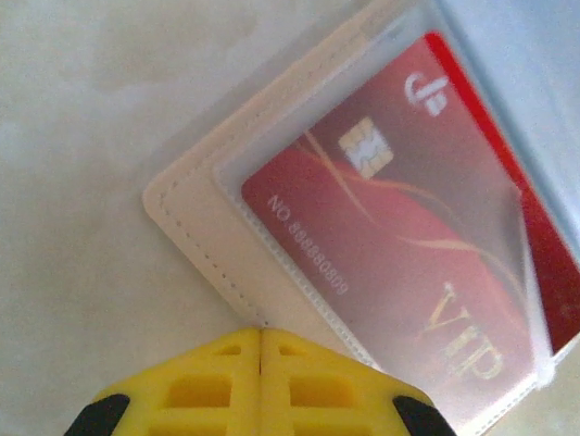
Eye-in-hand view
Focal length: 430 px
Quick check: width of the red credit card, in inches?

About 2.1 inches across.

